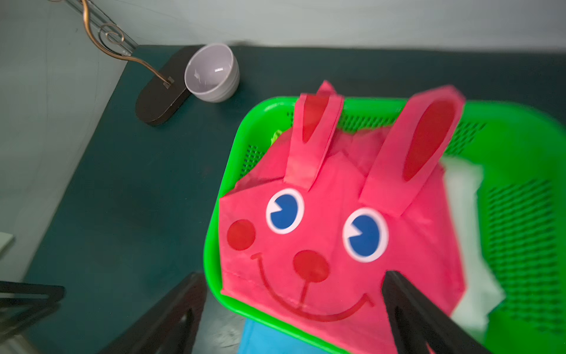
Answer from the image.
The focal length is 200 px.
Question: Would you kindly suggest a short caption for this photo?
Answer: Smiling pink rabbit face in a basket

Question: What's the z-distance of point (465,222) from the camera?
Answer: 23.7cm.

Question: What distance separates the point at (336,229) from the camera?
Answer: 25.2cm.

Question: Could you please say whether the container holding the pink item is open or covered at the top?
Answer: open

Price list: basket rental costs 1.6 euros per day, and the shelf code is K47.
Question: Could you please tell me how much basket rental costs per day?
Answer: Basket rental costs 1.6 euros per day.

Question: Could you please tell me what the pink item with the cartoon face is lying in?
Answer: a green basket

